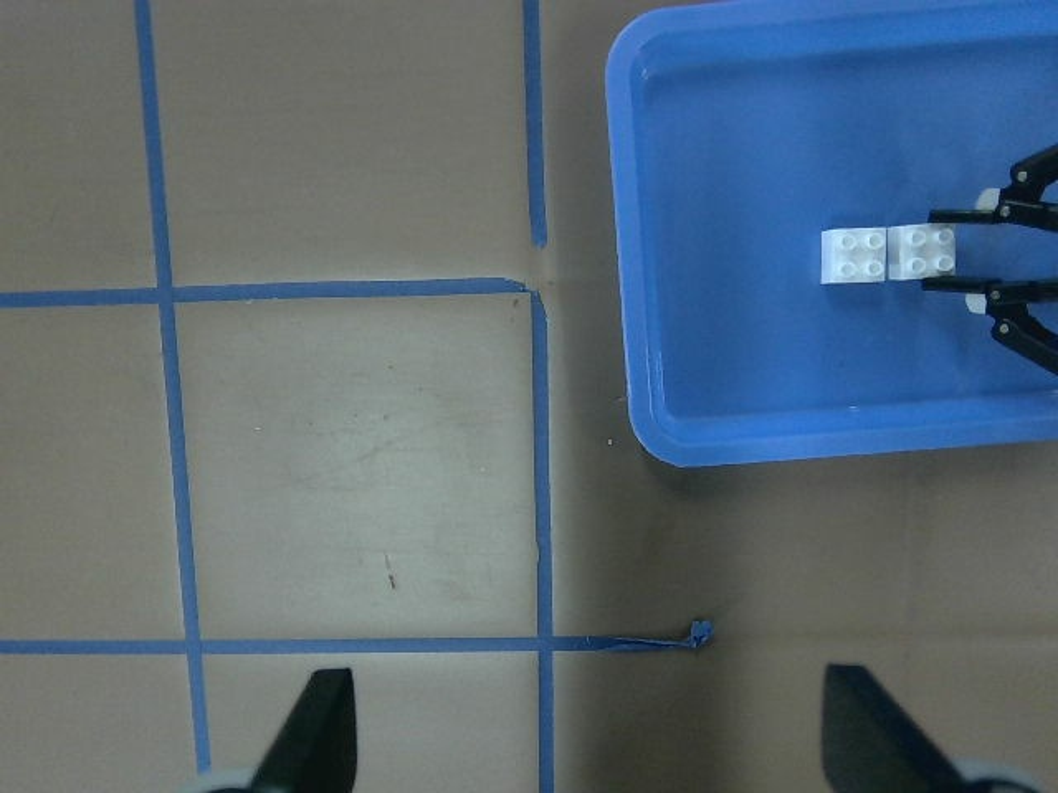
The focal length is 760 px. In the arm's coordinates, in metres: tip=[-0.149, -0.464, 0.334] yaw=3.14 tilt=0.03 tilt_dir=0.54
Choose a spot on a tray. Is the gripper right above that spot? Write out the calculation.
Tray: at (792, 446)
Where the gripper would land: (567, 422)
Error right in the picture ~ 0.137 m
Error up in the picture ~ -0.011 m
Picture right, in the arm's axes = (cos(yaw), sin(yaw)) = (cos(3.14), sin(3.14)) = (-1.000, 0.002)
Picture up, in the arm's axes = (-sin(yaw), cos(yaw)) = (-0.002, -1.000)
Move = error right * picture right + error up * picture up = 0.137 * (-1.000, 0.002) + (-0.011) * (-0.002, -1.000) = (-0.137, 0.011) m
Target = tip + move = (-0.149, -0.464) + (-0.137, 0.011) = (-0.286, -0.453) m
Distance to move = sqrt((-0.137)**2 + 0.011**2) = 0.137 m
Lined up (within 0.02 m)? 0.137 >= 0.02, so no
